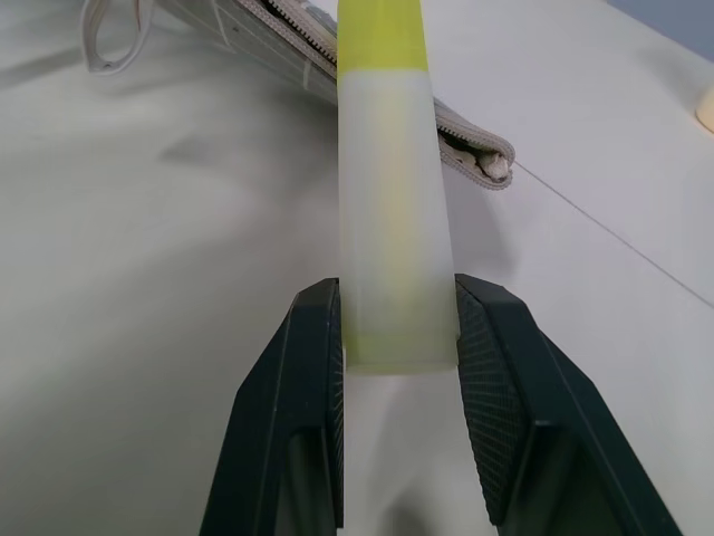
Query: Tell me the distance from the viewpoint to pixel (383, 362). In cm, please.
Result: 8.4 cm, roughly.
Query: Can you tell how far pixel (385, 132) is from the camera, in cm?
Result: Maybe 9.8 cm.
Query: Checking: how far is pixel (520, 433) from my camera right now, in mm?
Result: Depth: 60 mm.
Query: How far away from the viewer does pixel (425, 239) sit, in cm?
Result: It's 9.2 cm away.
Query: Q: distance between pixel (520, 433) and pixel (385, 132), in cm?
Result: About 6.7 cm, straight-line.
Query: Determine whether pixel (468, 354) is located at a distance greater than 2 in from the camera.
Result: Yes.
